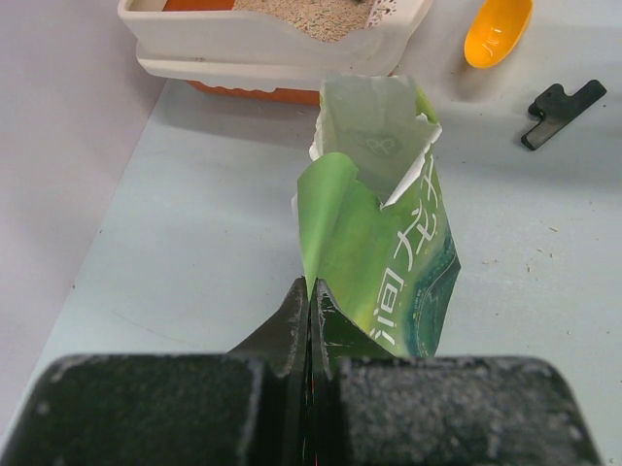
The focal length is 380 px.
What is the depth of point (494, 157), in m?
0.440
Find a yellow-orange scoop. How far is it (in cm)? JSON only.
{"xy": [501, 21], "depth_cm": 46.0}
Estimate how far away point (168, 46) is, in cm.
49.1
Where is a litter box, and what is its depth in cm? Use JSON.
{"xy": [249, 53], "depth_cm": 44.7}
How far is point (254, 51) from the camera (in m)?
0.442
